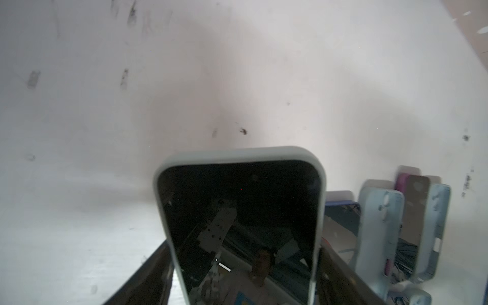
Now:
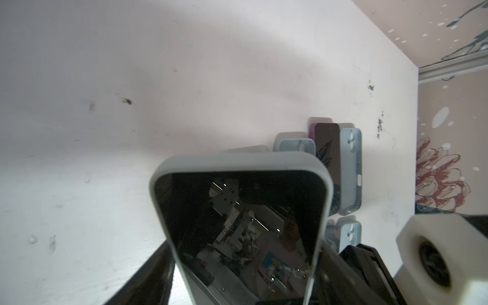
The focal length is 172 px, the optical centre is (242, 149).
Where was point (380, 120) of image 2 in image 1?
[468, 177]
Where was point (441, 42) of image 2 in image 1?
out of view
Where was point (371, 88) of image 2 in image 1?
[466, 138]
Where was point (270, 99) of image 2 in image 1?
[366, 142]
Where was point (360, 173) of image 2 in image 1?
[440, 237]
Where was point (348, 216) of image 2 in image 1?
[418, 284]
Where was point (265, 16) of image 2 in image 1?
[378, 51]
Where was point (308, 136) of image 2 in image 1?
[395, 187]
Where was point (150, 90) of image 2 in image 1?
[265, 122]
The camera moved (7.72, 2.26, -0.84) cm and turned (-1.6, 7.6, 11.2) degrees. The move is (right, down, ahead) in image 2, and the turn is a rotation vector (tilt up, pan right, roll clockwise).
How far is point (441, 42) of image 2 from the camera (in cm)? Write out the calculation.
Match in image 1: out of view, so can't triangulate
Depth by eye ~ 47.1 cm
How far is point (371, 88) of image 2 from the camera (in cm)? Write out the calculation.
Match in image 1: (466, 138)
Lens distortion: small
Corrected for the turn = (466, 138) rotated by (1.6, -7.6, -11.2) degrees = (409, 100)
Parallax in x = 409 - 371 = 38 px
Pixels from centre = 409 - 242 = 167 px
Depth = (focal length * move right - pixels from centre * move ahead) / parallax = (172 * 7.72 - 167 * (-0.84)) / 38 = (1327.84 - (-140.28)) / 38 = 1468.12 / 38 = 38.6 cm
